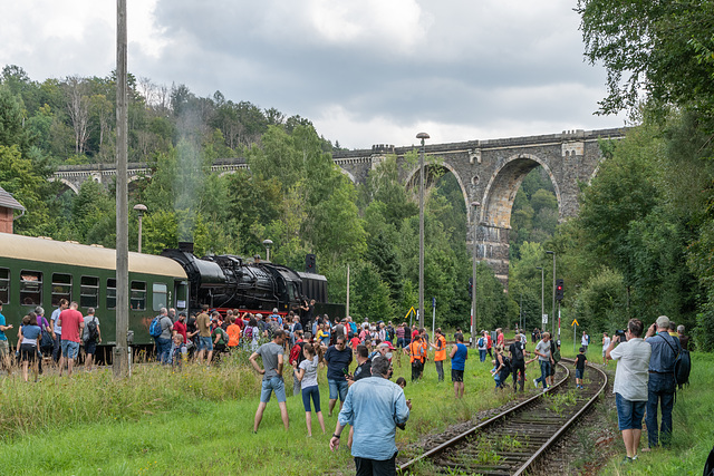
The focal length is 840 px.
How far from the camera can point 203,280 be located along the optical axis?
29859mm

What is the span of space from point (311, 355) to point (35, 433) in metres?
4.37

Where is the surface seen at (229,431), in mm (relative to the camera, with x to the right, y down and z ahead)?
(-2132, 3240, 13984)

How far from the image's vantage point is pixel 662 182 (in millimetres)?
25891

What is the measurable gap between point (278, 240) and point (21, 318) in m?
45.2

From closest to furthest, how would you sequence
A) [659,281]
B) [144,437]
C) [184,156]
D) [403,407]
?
[403,407] < [144,437] < [659,281] < [184,156]

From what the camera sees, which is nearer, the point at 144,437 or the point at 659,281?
the point at 144,437

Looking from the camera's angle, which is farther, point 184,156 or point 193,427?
point 184,156

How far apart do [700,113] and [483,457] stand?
11.3 metres

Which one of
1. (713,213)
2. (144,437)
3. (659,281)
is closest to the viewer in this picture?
(144,437)

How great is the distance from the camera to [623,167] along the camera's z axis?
5134 cm

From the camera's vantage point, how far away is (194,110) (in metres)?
59.5

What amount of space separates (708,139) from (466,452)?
12408mm

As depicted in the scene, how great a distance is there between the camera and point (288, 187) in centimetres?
7012

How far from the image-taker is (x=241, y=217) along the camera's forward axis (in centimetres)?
7194

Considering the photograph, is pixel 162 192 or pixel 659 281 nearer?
pixel 659 281

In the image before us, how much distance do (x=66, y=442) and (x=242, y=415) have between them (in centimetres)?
412

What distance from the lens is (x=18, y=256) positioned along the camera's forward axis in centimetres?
2028

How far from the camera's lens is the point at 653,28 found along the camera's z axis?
726 inches

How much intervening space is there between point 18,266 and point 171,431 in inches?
351

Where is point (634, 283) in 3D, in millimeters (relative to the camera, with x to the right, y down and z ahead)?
(14385, 2373, 43469)

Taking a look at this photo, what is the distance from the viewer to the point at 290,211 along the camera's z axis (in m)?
66.9

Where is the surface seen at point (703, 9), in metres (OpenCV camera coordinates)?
(6.49, -4.28, 15.70)
